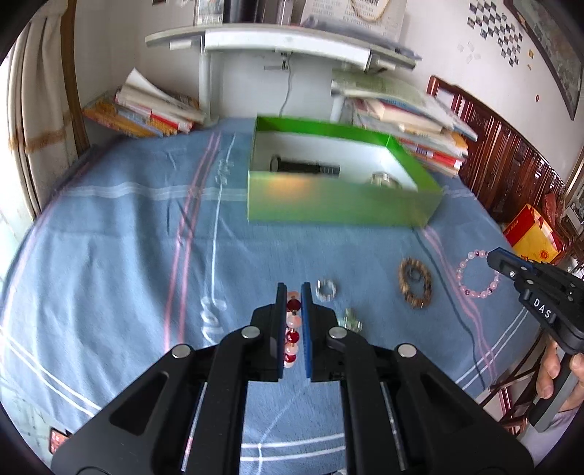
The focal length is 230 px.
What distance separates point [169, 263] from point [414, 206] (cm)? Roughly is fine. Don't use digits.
Thirty-two centimetres
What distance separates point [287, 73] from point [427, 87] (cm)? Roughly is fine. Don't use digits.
Forty-seven centimetres
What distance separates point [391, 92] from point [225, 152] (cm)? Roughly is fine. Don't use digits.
Thirty-four centimetres
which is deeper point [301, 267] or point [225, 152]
Point [225, 152]
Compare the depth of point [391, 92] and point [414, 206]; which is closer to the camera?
Point [414, 206]
